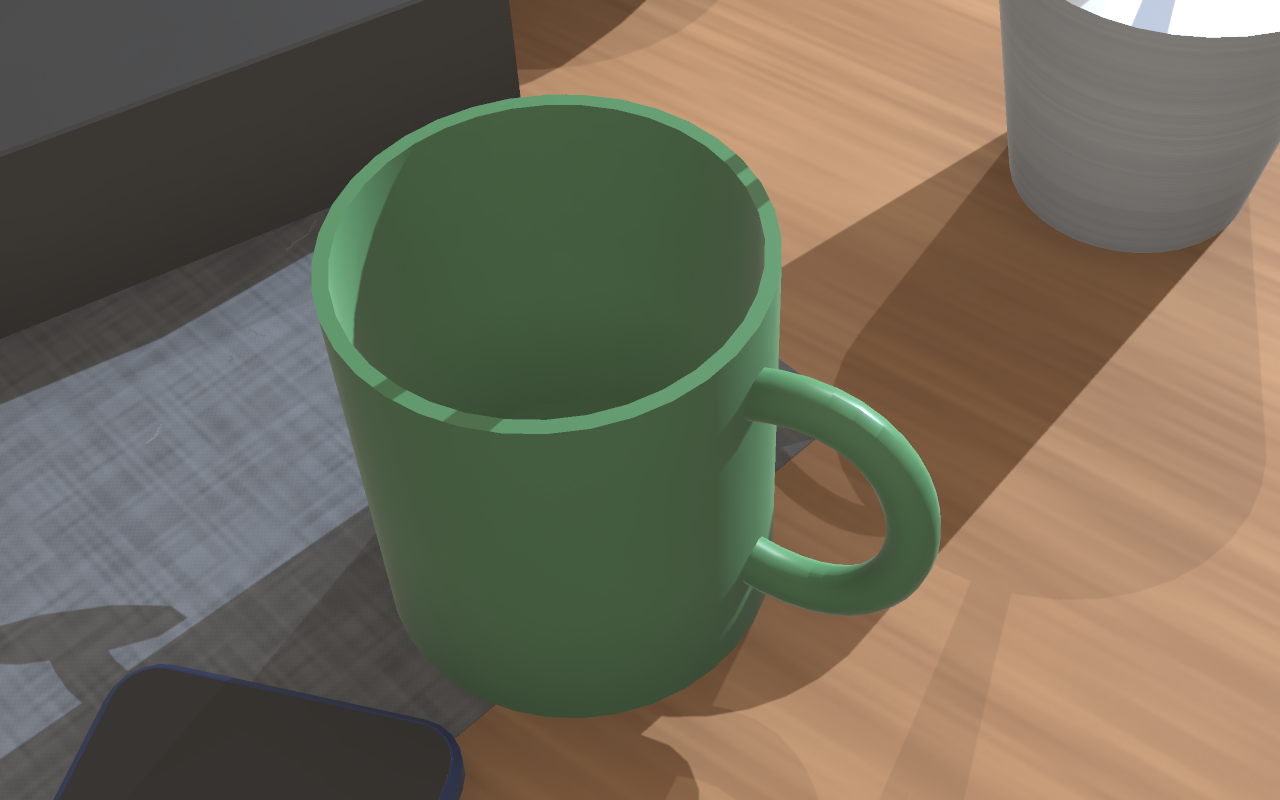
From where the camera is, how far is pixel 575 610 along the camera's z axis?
1.072 ft

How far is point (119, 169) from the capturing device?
1.357 feet

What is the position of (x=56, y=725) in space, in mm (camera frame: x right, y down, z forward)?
(-120, 67, 361)

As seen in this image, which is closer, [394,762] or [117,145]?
[394,762]

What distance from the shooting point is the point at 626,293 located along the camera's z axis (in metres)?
0.376

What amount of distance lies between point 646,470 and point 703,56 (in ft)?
0.717

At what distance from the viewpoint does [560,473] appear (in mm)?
294

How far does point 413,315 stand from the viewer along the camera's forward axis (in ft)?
1.180

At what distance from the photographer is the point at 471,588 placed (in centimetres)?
32.7

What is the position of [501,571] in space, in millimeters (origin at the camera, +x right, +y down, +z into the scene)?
(-25, 31, 319)

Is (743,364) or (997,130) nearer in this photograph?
(743,364)

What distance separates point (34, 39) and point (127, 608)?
0.465ft

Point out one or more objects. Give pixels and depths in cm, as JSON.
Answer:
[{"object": "mug", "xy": [572, 318], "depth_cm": 38.4}]

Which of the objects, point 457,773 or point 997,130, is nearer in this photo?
point 457,773

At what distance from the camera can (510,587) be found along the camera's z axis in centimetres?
32.3

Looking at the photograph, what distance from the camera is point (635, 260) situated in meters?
0.366

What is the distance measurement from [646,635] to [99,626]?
12.3 cm

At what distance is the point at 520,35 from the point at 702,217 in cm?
17.5
